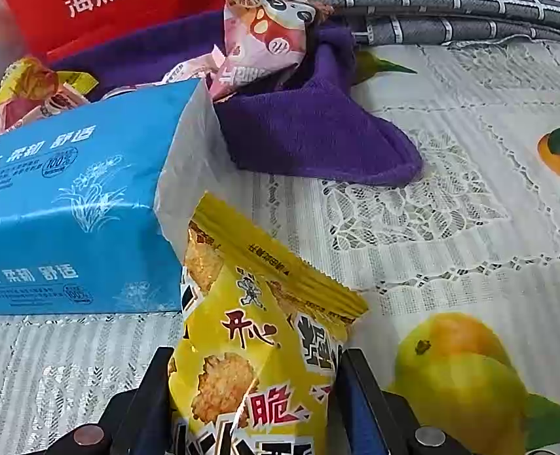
> Which has the lower depth value, the surface at (x=232, y=243) or the surface at (x=41, y=190)?
The surface at (x=232, y=243).
> distance from camera to the surface at (x=530, y=46)?
About 27.3 centimetres.
> What distance is the surface at (x=448, y=156) from the camera at?
About 19.0 centimetres.
> So how far away from us is the surface at (x=453, y=298) in this picture?
About 13.4 centimetres.
> How far does the surface at (x=206, y=272) lie from the point of view of this shot?
About 9.6 centimetres.
